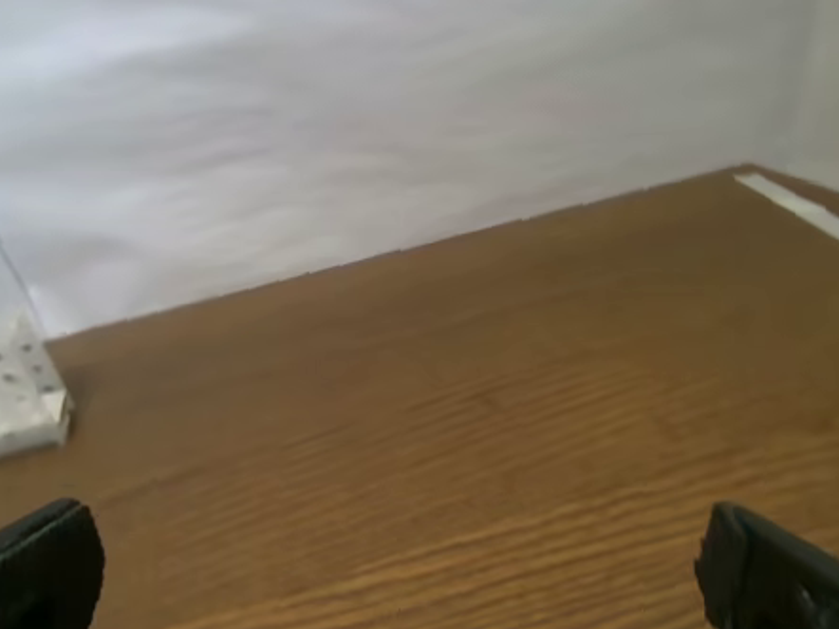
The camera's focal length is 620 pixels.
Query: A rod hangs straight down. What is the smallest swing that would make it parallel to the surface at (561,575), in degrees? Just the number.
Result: 90
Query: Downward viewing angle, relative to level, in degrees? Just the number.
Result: 29
